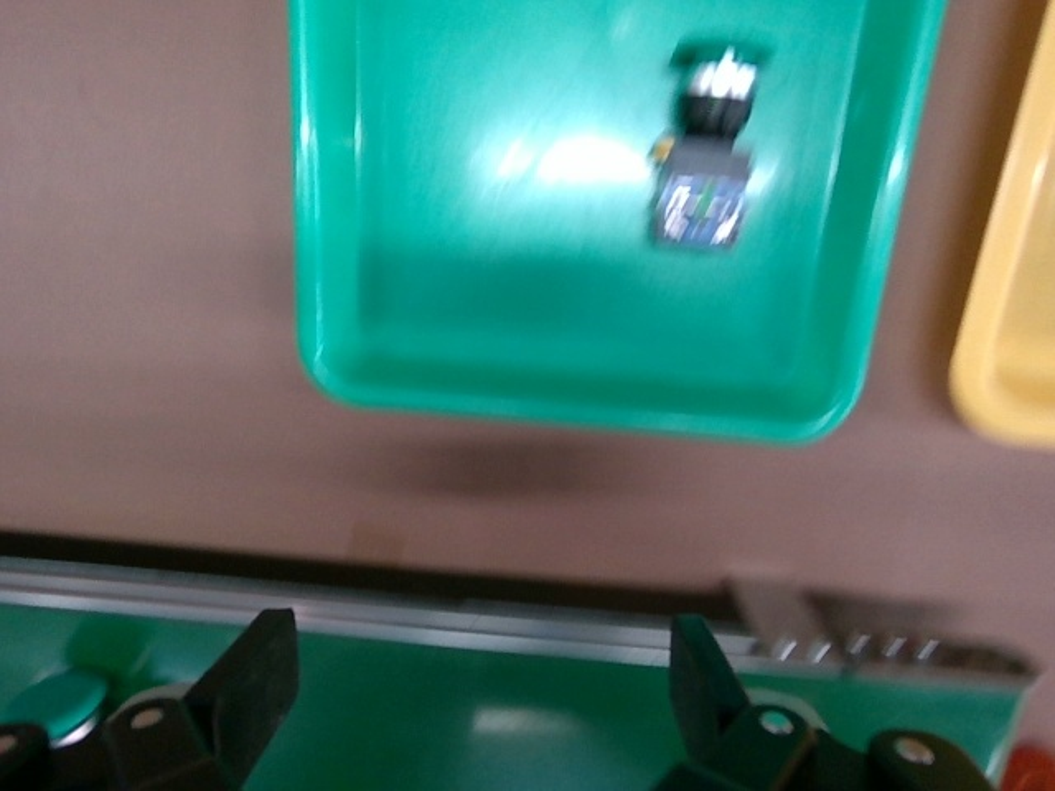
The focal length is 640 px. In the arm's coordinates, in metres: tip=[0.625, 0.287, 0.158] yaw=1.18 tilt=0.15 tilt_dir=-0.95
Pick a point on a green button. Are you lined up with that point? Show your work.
Green button: pixel (68, 699)
Going straight down, the gripper lands at: (532, 440)
Offset right in the image ≈ -0.207 m
Offset up in the image ≈ -0.101 m
Image right, in the arm's axes = (cos(yaw), sin(yaw)) = (cos(1.18), sin(1.18)) = (0.381, 0.925)
Image up, in the arm's axes = (-sin(yaw), cos(yaw)) = (-0.925, 0.381)
Move = offset right × image right + offset up × image up = -0.207 × (0.381, 0.925) + (-0.101) × (-0.925, 0.381) = (0.015, -0.230) m
Goal = tip + move = (0.625, 0.287) + (0.015, -0.230) = (0.640, 0.057) m
Distance to move = √(0.015² + (-0.230)²) = 0.230 m
Lined up (within 0.02 m)? 0.230 ≥ 0.02, so no
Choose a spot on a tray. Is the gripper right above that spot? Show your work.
Tray: pixel (485, 272)
Going straight down, the gripper lands at: (532, 440)
Offset right in the image ≈ -0.021 m
Offset up in the image ≈ 0.083 m
Image right, in the arm's axes = (cos(yaw), sin(yaw)) = (cos(1.18), sin(1.18)) = (0.381, 0.925)
Image up, in the arm's axes = (-sin(yaw), cos(yaw)) = (-0.925, 0.381)
Move = offset right × image right + offset up × image up = -0.021 × (0.381, 0.925) + 0.083 × (-0.925, 0.381) = (-0.085, 0.012) m
Goal = tip + move = (0.625, 0.287) + (-0.085, 0.012) = (0.540, 0.299) m
Distance to move = √((-0.085)² + 0.012²) = 0.086 m
Lined up (within 0.02 m)? 0.086 ≥ 0.02, so no
